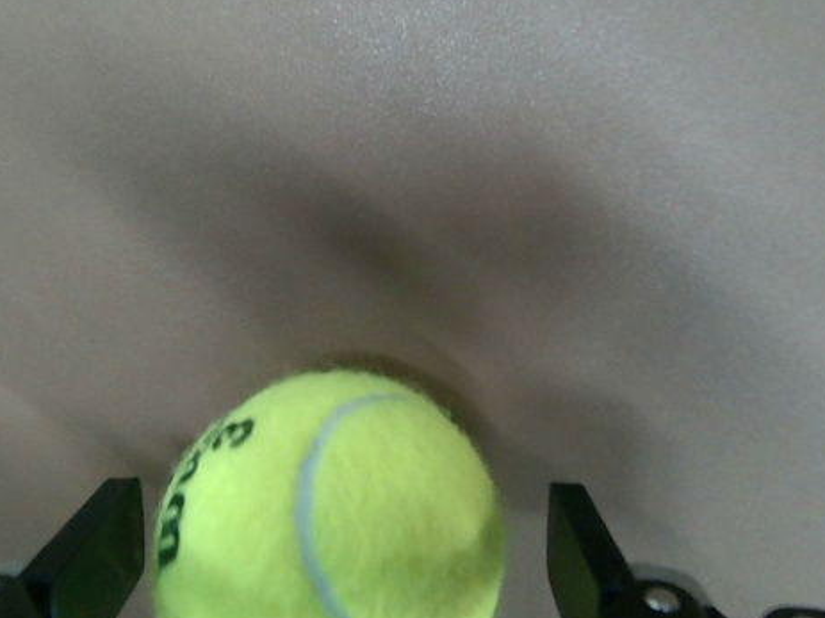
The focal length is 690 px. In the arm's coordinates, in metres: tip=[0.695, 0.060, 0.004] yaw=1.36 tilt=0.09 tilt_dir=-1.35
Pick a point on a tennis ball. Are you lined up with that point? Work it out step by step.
Tennis ball: pixel (332, 526)
Going straight down, the gripper lands at: (352, 499)
Gap right in the image ≈ 0.003 m
Gap up in the image ≈ 0.018 m, after correcting for the viewing angle (in raw pixels, the point is below the landing spot)
Image right, in the arm's axes = (cos(yaw), sin(yaw)) = (cos(1.36), sin(1.36)) = (0.209, 0.978)
Image up, in the arm's axes = (-sin(yaw), cos(yaw)) = (-0.978, 0.209)
Move = gap right * image right + gap up * image up = 0.003 * (0.209, 0.978) + 0.018 * (-0.978, 0.209) = (-0.017, 0.007) m
New position = tip + move = (0.695, 0.060) + (-0.017, 0.007) = (0.678, 0.067) m
Distance to move = sqrt((-0.017)^2 + 0.007^2) = 0.018 m
Lined up (within 0.02 m)? 0.018 < 0.02, so yes
